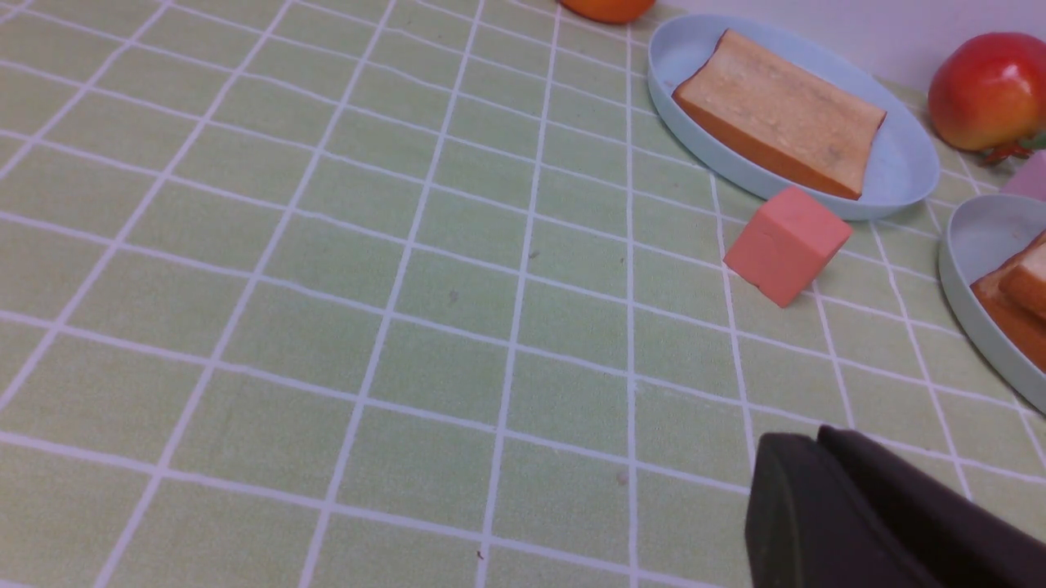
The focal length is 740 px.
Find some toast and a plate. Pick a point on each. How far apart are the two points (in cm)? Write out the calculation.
Toast: pixel (797, 125), depth ≈ 41.9 cm
Plate: pixel (902, 174), depth ≈ 44.0 cm
Gap across the image ≈ 7.4 cm
Depth gap = 44.0 − 41.9 = 2.1 cm
Distance = √(gap across the image² + depth gap²) = √(7.4² + 2.1²) = 7.7 cm
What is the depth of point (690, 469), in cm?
25.8
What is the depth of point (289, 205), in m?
0.288
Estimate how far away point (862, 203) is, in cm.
38.2
